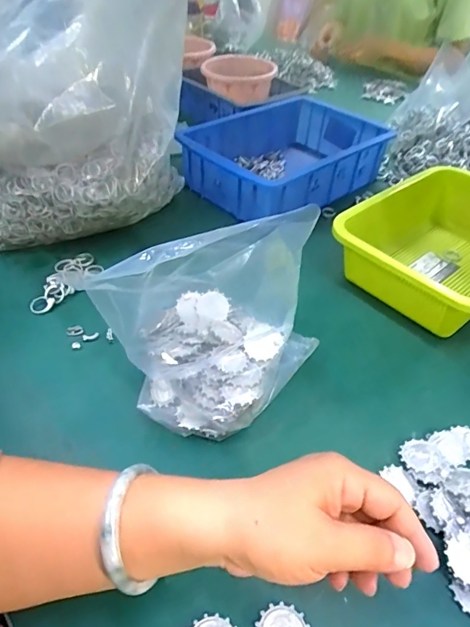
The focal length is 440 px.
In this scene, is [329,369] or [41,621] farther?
[329,369]

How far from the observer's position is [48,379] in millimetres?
434

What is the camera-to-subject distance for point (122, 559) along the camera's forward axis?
23.5 centimetres

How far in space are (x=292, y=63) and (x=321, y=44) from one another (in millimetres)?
166

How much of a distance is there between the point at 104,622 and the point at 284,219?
292 millimetres

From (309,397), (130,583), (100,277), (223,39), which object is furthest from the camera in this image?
(223,39)

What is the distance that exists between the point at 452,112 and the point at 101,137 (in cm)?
62.3

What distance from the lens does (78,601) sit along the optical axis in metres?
0.271

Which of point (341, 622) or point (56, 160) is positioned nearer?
point (341, 622)

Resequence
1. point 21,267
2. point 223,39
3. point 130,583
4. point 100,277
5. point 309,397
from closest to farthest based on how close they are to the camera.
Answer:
point 130,583, point 100,277, point 309,397, point 21,267, point 223,39

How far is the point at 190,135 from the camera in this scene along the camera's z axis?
0.653 metres

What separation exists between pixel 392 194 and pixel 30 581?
523 mm

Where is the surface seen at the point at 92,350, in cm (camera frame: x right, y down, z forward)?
(-14.4, 3.8, 44.1)

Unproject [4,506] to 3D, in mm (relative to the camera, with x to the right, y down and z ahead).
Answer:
(-131, 109, 248)

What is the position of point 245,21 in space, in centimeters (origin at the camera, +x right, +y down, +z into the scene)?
(3.1, -86.2, 129.4)

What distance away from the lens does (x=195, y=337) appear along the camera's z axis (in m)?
0.387

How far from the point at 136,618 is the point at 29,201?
1.336 ft

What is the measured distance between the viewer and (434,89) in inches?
31.67

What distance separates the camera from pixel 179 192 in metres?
0.662

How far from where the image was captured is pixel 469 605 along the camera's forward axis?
28.9cm

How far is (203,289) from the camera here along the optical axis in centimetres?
42.1

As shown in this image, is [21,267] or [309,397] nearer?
[309,397]

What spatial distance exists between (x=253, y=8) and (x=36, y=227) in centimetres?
119.2
